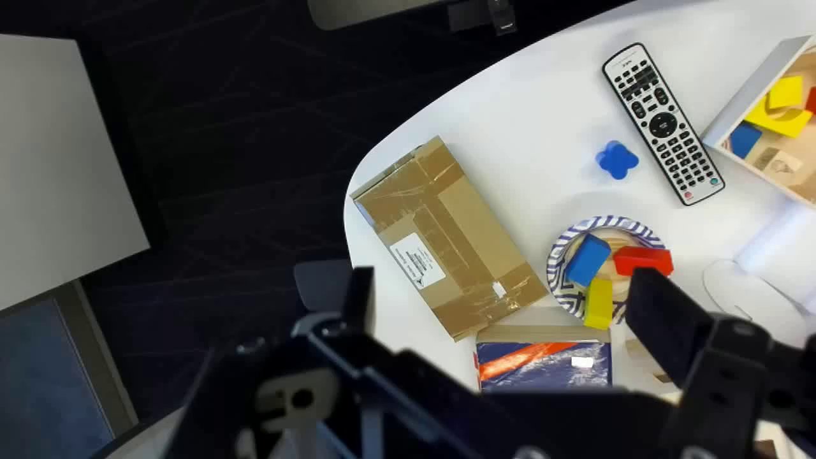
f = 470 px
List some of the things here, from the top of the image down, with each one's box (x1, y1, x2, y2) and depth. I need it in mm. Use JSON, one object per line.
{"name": "wooden box", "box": [702, 36, 816, 208], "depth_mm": 536}
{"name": "remote control", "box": [602, 43, 725, 206], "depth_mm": 550}
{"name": "yellow block", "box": [768, 75, 803, 109], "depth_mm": 501}
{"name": "yellow block", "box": [745, 95, 812, 138], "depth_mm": 514}
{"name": "blue block", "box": [730, 122, 762, 159], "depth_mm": 532}
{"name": "brown cardboard box", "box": [351, 137, 546, 340], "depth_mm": 620}
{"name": "blue flower-shaped object", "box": [595, 141, 639, 180], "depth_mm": 559}
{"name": "patterned bowl", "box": [546, 215, 665, 323], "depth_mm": 606}
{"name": "blue block", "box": [565, 234, 611, 287], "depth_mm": 598}
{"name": "yellow block", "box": [584, 277, 614, 330], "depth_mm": 604}

